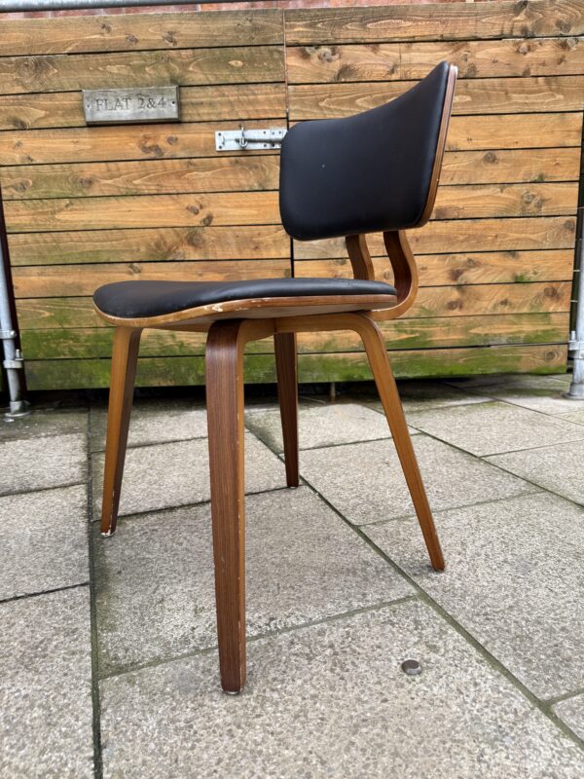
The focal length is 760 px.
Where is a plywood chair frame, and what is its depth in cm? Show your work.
Location: (229, 403)
Endpoints: (224, 686), (453, 72)
Apparent size = sqrt((453 - 224)^2 + (686 - 72)^2) = 655 px
Actual size: about 84.7 cm
Depth = focal length * actual size / apparent size = 760 * 84.7 / 655 = 98.3 cm
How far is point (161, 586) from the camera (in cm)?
113.2
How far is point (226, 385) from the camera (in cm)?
95.2
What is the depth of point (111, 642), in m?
1.03
